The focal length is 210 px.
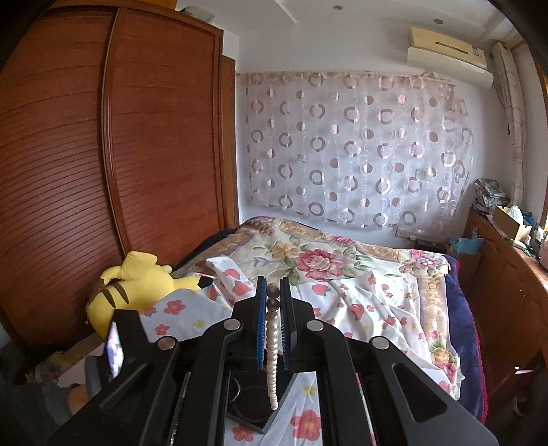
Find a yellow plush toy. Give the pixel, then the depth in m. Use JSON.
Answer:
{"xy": [137, 295], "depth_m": 0.622}

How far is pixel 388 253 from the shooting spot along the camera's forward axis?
1139 millimetres

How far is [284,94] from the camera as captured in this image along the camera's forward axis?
1755 mm

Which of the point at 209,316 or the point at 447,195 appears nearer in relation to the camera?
the point at 209,316

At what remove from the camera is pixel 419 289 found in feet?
2.742

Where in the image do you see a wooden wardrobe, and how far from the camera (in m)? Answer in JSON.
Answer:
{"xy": [103, 154], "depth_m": 0.586}

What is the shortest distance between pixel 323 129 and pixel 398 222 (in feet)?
3.702

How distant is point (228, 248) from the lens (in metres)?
1.158

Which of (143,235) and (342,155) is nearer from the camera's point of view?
(143,235)

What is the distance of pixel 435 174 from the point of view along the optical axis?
1.413 meters

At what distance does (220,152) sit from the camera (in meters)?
1.236

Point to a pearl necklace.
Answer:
(272, 360)

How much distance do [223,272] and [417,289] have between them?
0.934 m

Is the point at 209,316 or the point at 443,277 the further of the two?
the point at 443,277

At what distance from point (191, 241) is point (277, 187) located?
1252 millimetres

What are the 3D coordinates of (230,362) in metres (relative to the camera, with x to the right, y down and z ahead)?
(-0.015, 0.047, 0.065)

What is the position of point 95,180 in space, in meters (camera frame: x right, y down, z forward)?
(-0.719, -0.206, 0.608)

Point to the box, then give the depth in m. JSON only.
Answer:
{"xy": [253, 408], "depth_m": 0.241}

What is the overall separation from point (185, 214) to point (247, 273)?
0.481m

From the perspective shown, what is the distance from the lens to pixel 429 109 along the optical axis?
47.99 inches

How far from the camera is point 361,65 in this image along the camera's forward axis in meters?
1.340
